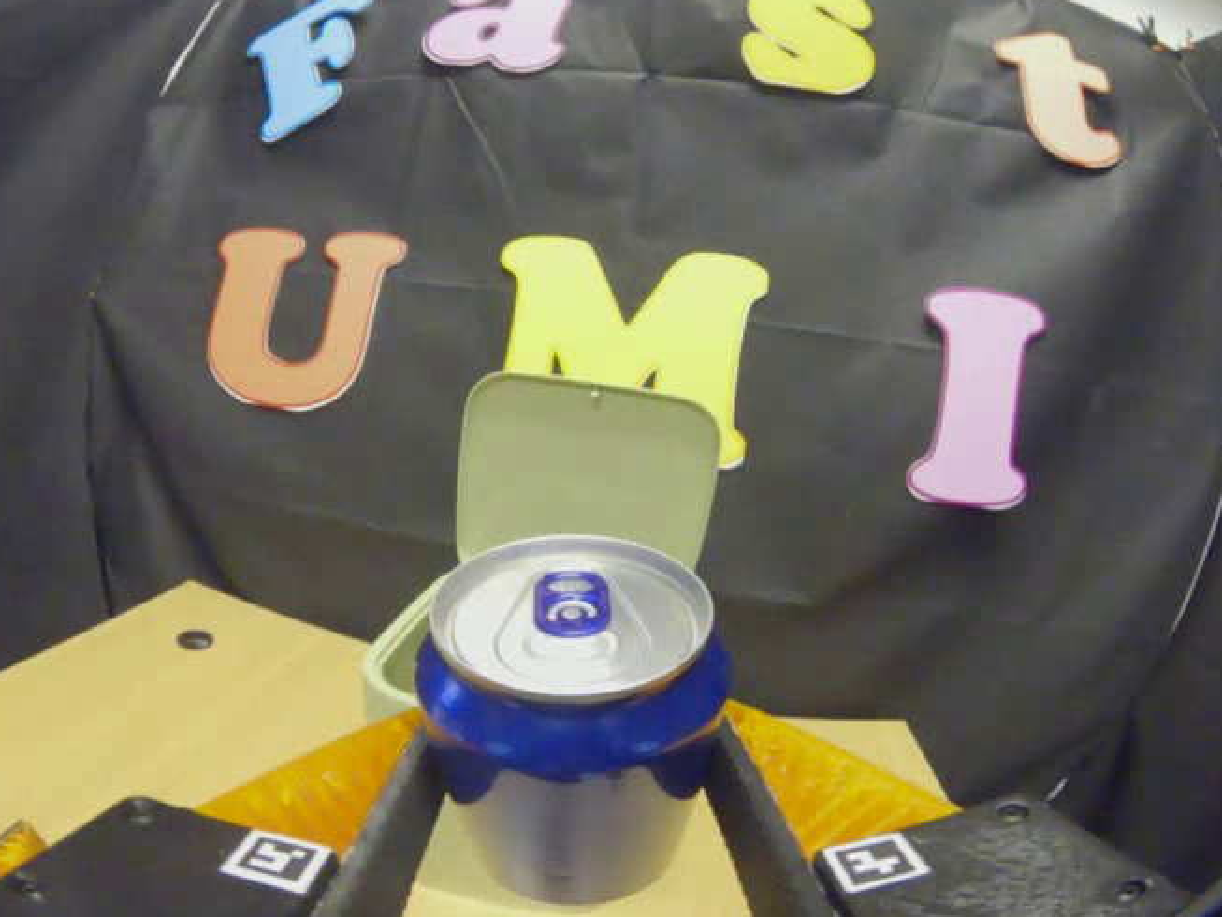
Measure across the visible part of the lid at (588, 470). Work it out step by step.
Actual size ≈ 18.9 cm
Edge pixels: (460, 464), (716, 477)
Apparent size = √((716 − 460)² + (477 − 464)²) = 256 px
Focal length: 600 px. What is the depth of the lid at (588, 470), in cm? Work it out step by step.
Distance = focal length × actual size ÷ apparent size = 600 × 18.9 ÷ 256 = 44.3 cm
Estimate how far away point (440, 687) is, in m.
0.11
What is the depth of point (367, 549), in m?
0.80
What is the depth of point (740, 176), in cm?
67.9
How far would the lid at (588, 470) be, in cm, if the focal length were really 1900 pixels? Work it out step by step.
Distance = focal length × actual size ÷ apparent size = 1900 × 18.9 ÷ 256 = 140.3 cm
